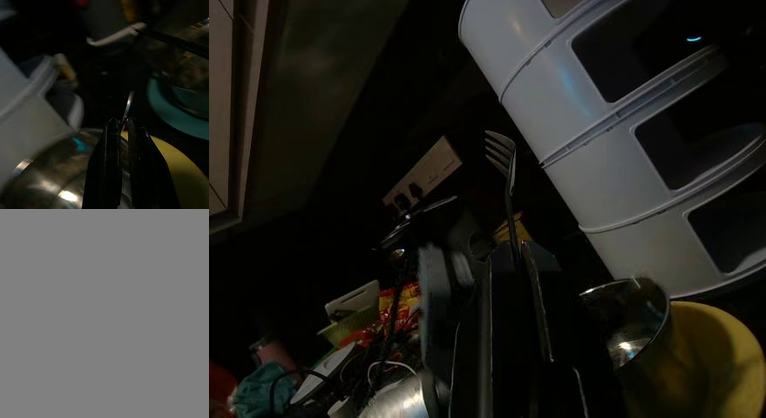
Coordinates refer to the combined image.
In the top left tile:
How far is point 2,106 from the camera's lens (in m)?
0.224

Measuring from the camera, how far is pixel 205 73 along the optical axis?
22.1 centimetres

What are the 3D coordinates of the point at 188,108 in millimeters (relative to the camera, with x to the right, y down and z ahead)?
(104, 5, 215)

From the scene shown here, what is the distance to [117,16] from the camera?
1.287 ft

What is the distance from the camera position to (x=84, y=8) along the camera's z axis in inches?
15.84

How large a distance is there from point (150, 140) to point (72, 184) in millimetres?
142

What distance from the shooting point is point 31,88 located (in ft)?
0.801

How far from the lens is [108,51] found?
1.519 feet

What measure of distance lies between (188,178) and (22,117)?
208 millimetres

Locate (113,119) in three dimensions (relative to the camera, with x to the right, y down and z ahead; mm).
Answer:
(5, 9, 103)

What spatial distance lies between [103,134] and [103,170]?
20 mm

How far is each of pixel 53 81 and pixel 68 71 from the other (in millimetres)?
127

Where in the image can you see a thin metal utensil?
(128, 106)

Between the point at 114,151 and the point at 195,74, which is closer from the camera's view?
the point at 114,151

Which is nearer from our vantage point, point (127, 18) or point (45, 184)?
point (45, 184)

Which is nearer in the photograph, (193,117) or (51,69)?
(193,117)

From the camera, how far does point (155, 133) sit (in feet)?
0.728

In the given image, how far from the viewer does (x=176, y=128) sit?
20.6 centimetres
